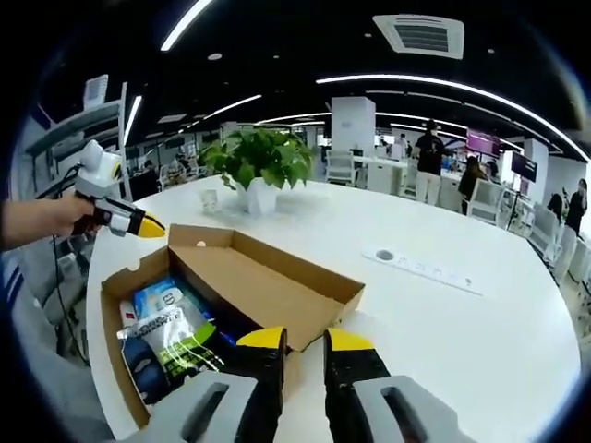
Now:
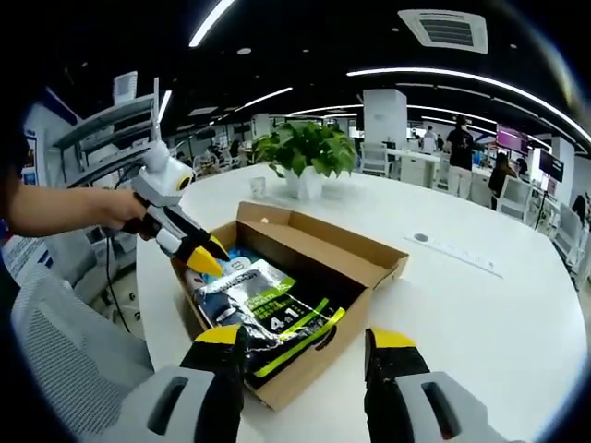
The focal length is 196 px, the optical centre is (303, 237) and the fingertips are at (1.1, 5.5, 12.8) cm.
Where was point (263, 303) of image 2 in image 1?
[177, 356]
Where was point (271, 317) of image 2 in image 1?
[184, 375]
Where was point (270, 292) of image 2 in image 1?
[186, 341]
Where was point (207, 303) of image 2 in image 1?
[127, 348]
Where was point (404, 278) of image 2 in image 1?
[361, 310]
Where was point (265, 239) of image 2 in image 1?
[191, 272]
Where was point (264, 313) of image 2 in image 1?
[177, 368]
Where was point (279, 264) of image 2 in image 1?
[206, 300]
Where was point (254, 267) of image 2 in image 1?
[176, 306]
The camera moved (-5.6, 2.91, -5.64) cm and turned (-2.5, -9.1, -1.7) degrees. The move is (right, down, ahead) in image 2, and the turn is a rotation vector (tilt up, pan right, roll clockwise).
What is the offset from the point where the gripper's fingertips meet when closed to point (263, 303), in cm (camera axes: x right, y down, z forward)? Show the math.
Match in image 1: (177, 356)
Lens distortion: too large to triangulate
Estimated depth ≈ 21.4 cm
Right of the camera ≈ -4.7 cm
Down from the camera ≈ 7.7 cm
From the fingertips = (right, down, depth) - fingertips = (-4.7, 7.7, 21.4) - (1.1, 5.5, 12.8) = (-5.8, 2.2, 8.6) cm
Would the fingertips close on that exact spot? no
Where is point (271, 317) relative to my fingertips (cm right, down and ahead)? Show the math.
Match in image 1: (184, 375)
Lens distortion: too large to triangulate
Estimated depth ≈ 19.5 cm
Right of the camera ≈ -3.5 cm
Down from the camera ≈ 8.6 cm
From the fingertips = (right, down, depth) - fingertips = (-3.5, 8.6, 19.5) - (1.1, 5.5, 12.8) = (-4.6, 3.1, 6.7) cm
Would the fingertips close on that exact spot? no
